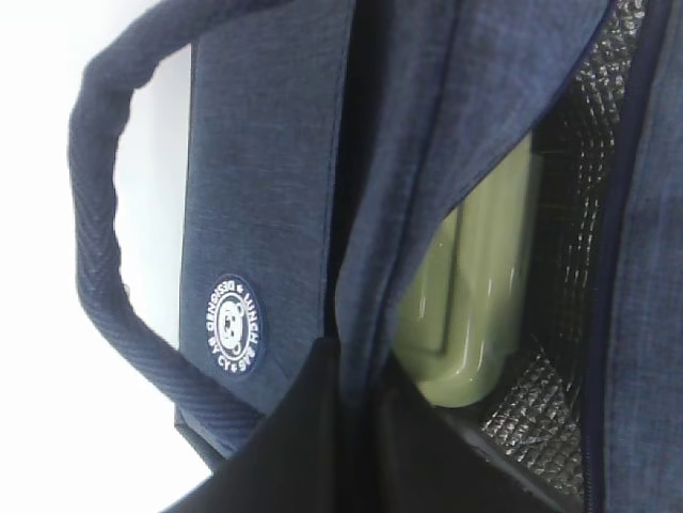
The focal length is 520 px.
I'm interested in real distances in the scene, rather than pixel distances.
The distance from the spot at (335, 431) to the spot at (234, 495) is 2.2 cm.
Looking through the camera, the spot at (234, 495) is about 6.3 cm away.
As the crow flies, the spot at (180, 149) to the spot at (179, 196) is 2.3 cm.
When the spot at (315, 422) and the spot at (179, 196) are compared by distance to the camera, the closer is the spot at (315, 422).
